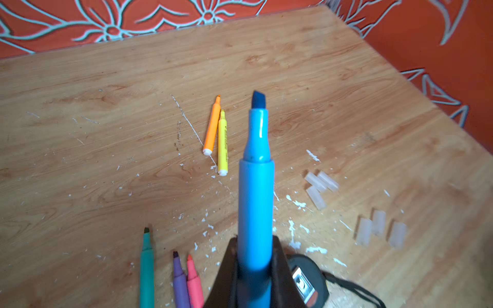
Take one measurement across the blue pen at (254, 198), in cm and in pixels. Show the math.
Real size ≈ 1.4 cm
Endpoints: (238, 198), (273, 199)
Size in pixels = √((273 - 238)² + (199 - 198)²) = 35 px
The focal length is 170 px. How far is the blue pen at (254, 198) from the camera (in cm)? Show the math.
Distance = focal length · real size / size in pixels = 170 · 1.4 / 35 = 6.8 cm
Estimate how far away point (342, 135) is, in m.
0.349
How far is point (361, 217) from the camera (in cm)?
27.9
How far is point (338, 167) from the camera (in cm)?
31.6
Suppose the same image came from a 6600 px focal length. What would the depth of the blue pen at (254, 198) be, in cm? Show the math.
Distance = focal length · real size / size in pixels = 6600 · 1.4 / 35 = 264.0 cm
